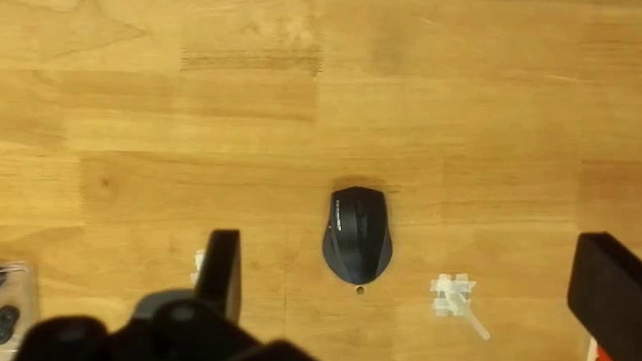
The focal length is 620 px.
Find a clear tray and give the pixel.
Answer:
(28, 294)

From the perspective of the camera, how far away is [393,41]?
609mm

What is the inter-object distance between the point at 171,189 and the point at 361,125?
0.656 ft

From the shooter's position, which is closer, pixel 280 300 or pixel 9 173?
pixel 9 173

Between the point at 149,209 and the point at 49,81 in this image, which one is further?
the point at 149,209

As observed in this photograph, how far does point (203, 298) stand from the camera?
123 mm

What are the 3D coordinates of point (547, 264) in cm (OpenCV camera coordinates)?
(24.2, 9.1, 68.2)

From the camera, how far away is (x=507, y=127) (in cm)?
64.1

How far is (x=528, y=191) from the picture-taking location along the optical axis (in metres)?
0.660

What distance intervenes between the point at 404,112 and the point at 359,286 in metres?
0.189

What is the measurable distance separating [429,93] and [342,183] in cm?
12.4

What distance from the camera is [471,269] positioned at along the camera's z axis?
672 millimetres

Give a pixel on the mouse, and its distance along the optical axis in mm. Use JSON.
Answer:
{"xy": [359, 235], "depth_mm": 611}

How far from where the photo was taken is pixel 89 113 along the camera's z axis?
58.9cm

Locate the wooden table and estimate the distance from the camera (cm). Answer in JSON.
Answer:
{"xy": [249, 103], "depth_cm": 60.5}

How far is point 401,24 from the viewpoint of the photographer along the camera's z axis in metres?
0.606

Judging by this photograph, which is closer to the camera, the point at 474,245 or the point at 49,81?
the point at 49,81

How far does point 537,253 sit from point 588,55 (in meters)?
0.210

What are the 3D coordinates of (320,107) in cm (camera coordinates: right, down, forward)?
(-0.1, -7.2, 61.4)

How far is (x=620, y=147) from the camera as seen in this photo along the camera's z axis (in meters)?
0.661
